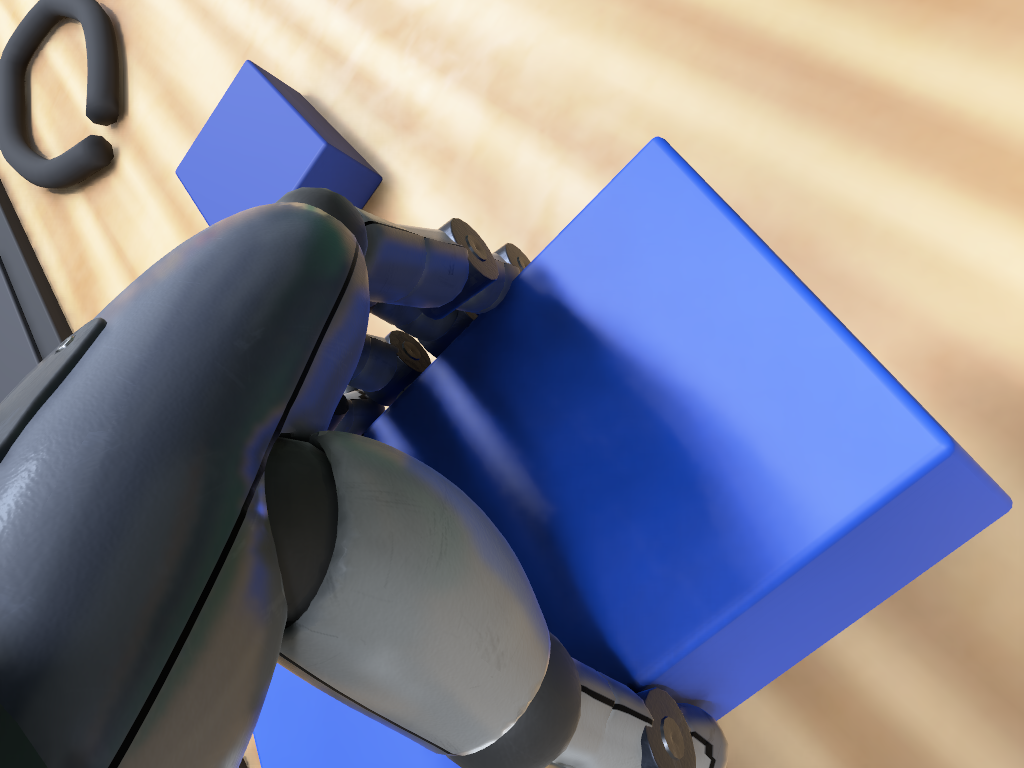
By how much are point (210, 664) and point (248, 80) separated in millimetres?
470

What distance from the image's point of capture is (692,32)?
353 millimetres

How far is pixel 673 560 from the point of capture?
15.2 cm

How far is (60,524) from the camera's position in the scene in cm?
7.8

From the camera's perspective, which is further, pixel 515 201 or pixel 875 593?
pixel 515 201

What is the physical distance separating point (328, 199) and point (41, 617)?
0.084 meters

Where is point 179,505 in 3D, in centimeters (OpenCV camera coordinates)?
(-3.2, 1.2, 8.4)

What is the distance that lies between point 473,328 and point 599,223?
37 mm

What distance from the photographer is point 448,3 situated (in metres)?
0.462

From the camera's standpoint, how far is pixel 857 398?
140 mm

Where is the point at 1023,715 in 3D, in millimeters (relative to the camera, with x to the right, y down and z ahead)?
(131, 85, 223)

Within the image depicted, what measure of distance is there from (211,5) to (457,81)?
309mm

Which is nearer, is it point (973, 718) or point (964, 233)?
point (973, 718)

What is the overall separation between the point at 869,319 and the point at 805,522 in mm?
157

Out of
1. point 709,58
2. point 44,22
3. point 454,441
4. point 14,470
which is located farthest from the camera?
point 44,22

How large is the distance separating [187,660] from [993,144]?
277mm

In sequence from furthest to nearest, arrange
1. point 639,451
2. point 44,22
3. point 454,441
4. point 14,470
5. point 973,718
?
point 44,22 → point 973,718 → point 454,441 → point 639,451 → point 14,470

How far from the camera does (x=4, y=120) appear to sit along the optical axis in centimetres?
79.8

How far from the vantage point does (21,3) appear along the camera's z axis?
943mm

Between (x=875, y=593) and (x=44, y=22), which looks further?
(x=44, y=22)

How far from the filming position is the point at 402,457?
10.7 centimetres

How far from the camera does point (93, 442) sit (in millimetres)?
86

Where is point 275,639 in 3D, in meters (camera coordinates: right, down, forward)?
(-0.024, 0.026, 0.089)
